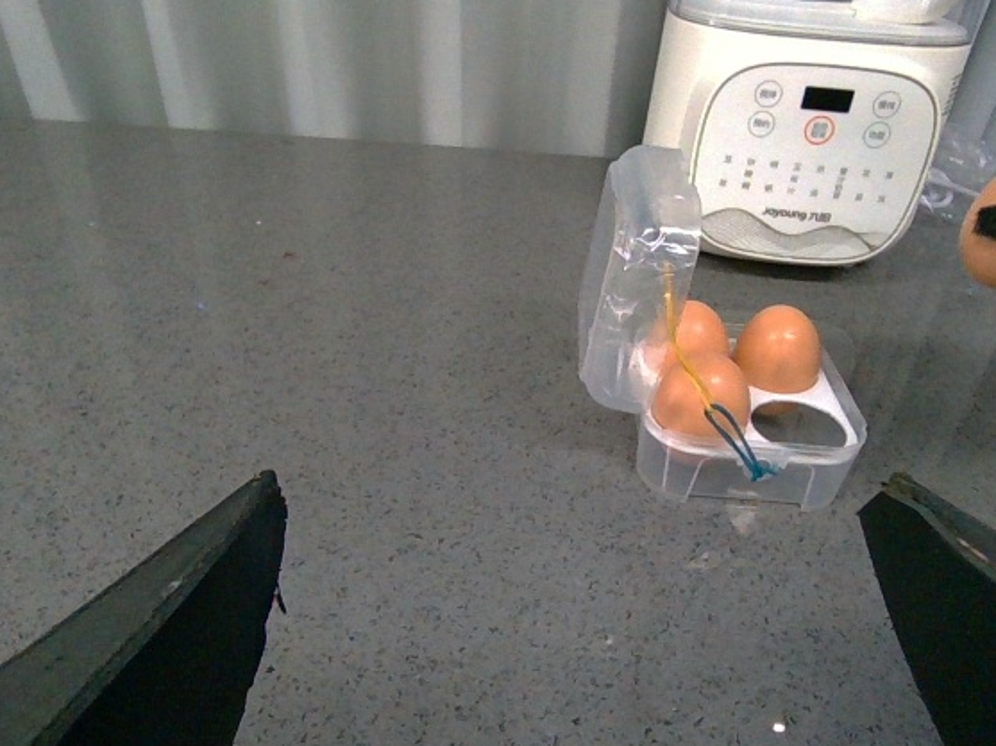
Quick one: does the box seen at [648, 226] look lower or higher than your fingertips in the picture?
higher
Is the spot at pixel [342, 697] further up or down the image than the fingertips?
down
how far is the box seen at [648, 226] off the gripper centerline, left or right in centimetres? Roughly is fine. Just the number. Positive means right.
4
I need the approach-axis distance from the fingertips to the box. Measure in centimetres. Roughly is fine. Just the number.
17
